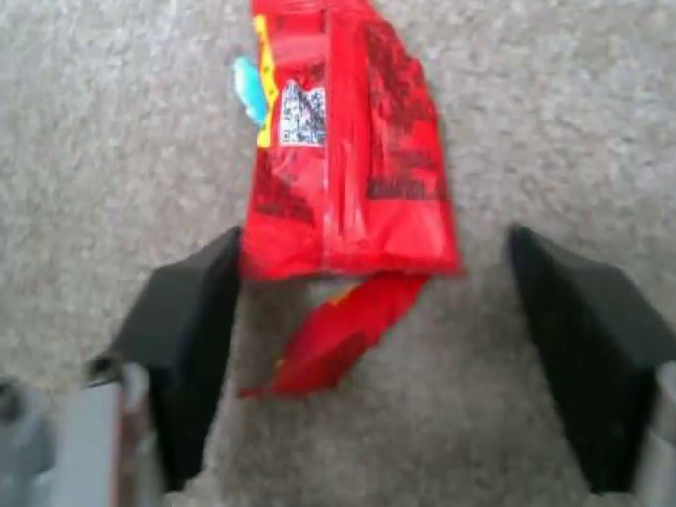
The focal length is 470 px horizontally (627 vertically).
Compute the depth of the red snack wrapper near x=344, y=145 in camera coordinates. Round it.
5 inches

What's the depth of the spot at x=113, y=240 in this frame? Round it.
5 inches

what is distance of the spot at x=261, y=217 to the camera
Round it.
5 inches

Can you tell how far the spot at x=601, y=229 is from the camera? Round it.
5 inches

